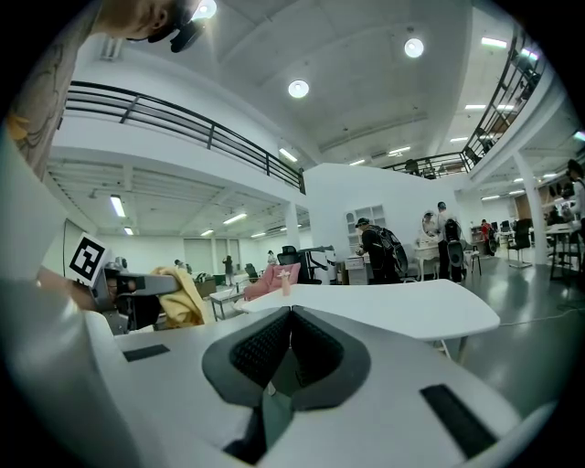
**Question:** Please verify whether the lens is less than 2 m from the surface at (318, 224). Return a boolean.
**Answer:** false

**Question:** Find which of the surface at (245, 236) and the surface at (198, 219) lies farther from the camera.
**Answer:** the surface at (245, 236)

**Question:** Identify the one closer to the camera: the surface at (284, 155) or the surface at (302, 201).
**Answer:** the surface at (302, 201)

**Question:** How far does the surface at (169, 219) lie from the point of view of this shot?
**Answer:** 3.77 m

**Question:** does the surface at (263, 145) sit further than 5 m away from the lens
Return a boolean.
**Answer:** false

